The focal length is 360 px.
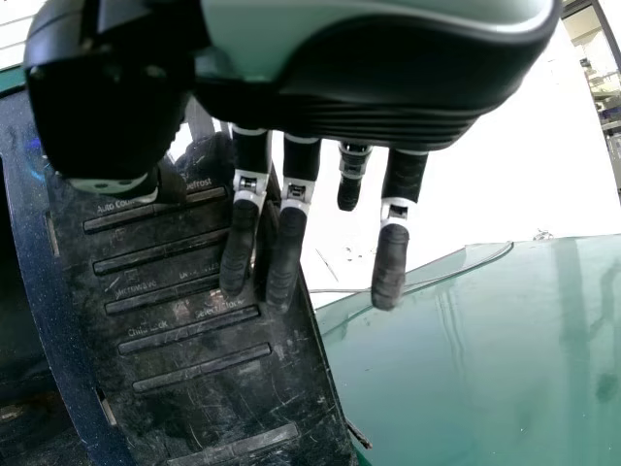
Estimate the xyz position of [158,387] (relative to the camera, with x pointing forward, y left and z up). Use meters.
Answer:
(0.121, 0.066, -0.071)

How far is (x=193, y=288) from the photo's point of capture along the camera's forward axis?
13.3 centimetres

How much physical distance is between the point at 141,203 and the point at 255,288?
5.8 cm

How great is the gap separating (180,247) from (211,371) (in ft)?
0.170

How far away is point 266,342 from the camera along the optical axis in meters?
0.140

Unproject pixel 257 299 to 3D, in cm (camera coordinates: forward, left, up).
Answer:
(14.1, 2.7, -3.6)

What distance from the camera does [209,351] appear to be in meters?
0.131

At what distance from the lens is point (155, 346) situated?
124mm

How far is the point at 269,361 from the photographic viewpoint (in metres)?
0.139

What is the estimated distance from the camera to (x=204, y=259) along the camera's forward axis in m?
0.136

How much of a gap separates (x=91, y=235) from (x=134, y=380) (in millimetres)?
60

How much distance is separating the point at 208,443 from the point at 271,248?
89mm

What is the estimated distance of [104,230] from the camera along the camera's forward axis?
12.3 centimetres

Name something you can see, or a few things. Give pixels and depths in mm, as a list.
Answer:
- panel [195,321]: 131 mm

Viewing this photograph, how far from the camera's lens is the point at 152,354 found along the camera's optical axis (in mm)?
123
